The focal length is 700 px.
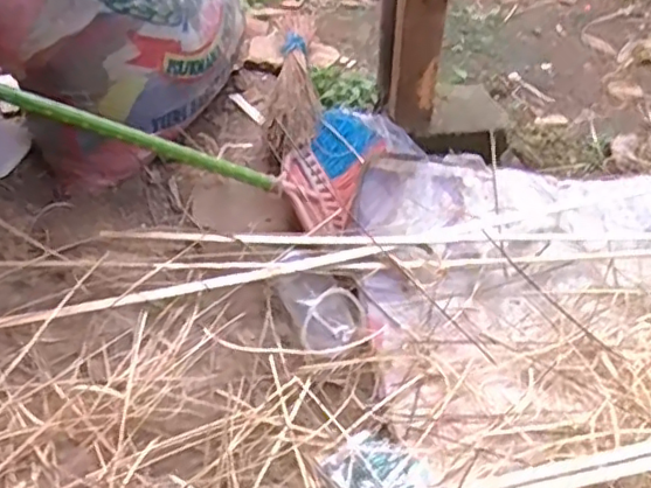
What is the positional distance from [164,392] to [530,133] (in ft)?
2.68

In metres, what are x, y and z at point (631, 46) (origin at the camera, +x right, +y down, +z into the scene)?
(0.670, -0.433, 1.524)

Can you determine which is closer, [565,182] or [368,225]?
[368,225]

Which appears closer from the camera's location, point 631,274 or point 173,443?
point 173,443

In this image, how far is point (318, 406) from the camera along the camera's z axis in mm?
798

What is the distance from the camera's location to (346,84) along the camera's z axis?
3.983 feet

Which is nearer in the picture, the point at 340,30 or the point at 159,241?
the point at 159,241

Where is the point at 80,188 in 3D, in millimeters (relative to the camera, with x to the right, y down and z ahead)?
(-367, -83, 1042)

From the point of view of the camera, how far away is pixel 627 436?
799 millimetres

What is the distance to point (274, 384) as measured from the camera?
0.81 meters

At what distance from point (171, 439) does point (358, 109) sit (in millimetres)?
622

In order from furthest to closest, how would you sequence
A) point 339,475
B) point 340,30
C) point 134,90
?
point 340,30 > point 134,90 > point 339,475

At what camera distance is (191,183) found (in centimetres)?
106.8

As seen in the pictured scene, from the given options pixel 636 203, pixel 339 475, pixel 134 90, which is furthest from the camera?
pixel 636 203

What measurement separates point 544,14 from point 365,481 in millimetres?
1310

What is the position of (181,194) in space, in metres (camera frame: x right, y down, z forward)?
(-0.213, -0.074, 1.035)

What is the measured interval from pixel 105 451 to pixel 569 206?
2.441ft

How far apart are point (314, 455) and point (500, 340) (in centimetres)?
29.4

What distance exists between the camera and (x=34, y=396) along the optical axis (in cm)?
76.8

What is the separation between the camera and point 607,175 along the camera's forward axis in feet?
3.85

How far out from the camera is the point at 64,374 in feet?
2.57

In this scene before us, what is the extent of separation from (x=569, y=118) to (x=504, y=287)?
521 millimetres

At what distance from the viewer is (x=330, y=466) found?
2.458 feet
